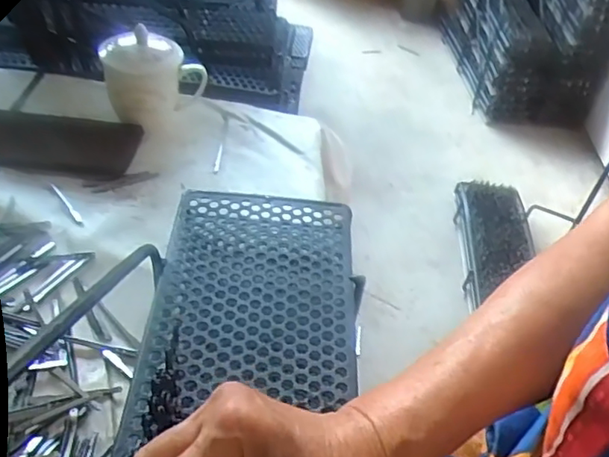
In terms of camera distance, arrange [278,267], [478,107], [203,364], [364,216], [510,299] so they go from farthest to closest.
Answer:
[478,107] → [364,216] → [278,267] → [203,364] → [510,299]

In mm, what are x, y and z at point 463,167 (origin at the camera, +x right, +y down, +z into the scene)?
(461, -177, 1710)

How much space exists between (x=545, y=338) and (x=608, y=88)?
175.3cm

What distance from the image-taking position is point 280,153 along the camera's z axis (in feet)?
2.220

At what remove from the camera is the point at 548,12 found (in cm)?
200.4

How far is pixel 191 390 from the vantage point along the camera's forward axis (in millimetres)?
374

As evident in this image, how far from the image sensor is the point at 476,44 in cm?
209.7

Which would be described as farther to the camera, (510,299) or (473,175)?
(473,175)

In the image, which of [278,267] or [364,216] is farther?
[364,216]

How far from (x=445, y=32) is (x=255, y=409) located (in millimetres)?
2373

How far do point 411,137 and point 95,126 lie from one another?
1281mm

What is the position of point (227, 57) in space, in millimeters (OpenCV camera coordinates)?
(-106, -235, 805)

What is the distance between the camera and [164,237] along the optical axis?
56.4 centimetres

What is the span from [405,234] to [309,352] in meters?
1.059

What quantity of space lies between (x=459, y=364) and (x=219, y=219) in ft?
0.834

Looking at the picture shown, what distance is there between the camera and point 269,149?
2.229ft

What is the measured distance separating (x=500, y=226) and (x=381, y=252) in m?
0.283

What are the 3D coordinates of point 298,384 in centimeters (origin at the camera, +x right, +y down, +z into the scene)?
(-0.4, 10.2, 38.6)

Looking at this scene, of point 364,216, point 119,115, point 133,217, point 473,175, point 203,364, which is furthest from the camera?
point 473,175

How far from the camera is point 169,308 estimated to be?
1.378ft

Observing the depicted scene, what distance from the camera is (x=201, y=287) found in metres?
0.442

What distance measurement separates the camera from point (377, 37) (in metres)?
2.314

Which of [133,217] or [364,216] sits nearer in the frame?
[133,217]
